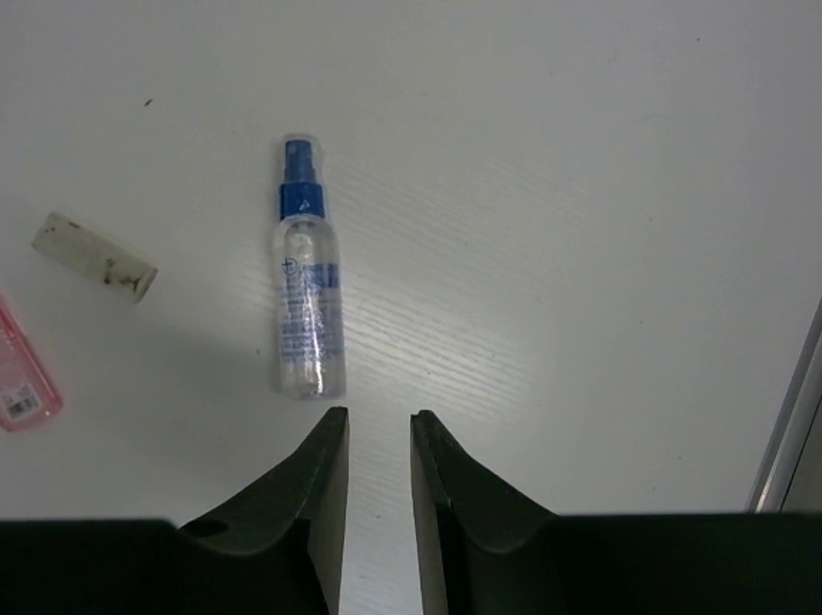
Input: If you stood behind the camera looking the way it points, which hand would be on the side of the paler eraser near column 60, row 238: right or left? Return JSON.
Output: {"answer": "left"}
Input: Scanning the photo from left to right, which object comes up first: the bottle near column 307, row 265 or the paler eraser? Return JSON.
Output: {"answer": "the paler eraser"}
